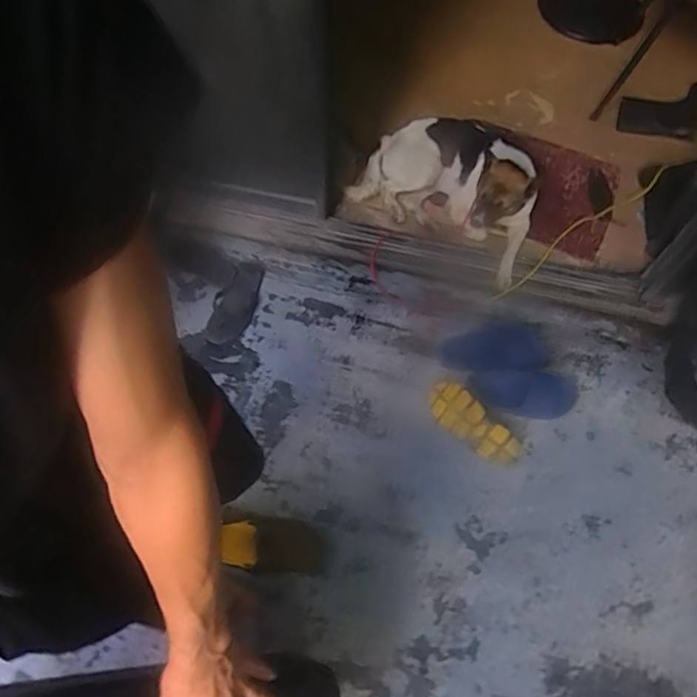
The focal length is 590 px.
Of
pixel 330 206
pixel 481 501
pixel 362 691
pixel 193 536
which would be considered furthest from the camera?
pixel 330 206

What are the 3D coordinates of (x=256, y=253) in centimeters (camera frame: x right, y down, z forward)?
(-28.8, -29.7, 183.1)

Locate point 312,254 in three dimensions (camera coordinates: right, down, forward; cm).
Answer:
(-11.1, -29.0, 181.7)

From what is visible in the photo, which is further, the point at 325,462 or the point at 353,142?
the point at 353,142

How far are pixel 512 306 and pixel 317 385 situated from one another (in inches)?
25.80

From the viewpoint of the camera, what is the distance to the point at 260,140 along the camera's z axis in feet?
5.96

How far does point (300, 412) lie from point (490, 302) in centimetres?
68.4

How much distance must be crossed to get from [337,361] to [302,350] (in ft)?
0.35

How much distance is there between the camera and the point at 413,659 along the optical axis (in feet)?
4.39

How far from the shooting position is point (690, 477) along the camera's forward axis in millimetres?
1567

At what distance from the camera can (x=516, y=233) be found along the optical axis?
5.929ft

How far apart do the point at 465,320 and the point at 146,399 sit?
1.51 meters

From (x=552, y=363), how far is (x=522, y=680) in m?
0.84

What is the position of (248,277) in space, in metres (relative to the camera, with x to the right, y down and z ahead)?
(-0.309, -0.218, 1.810)

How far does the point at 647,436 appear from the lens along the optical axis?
1621mm

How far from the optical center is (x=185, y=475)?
1.322 ft

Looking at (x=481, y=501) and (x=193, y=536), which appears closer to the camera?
(x=193, y=536)

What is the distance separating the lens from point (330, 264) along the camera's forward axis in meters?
1.81

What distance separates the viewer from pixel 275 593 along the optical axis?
1.40 metres

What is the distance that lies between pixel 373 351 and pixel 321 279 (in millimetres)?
291

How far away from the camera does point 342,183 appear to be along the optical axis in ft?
6.17

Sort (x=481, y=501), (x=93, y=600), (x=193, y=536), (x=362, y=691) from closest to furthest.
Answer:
(x=193, y=536) < (x=93, y=600) < (x=362, y=691) < (x=481, y=501)

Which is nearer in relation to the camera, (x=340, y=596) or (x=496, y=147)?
(x=340, y=596)
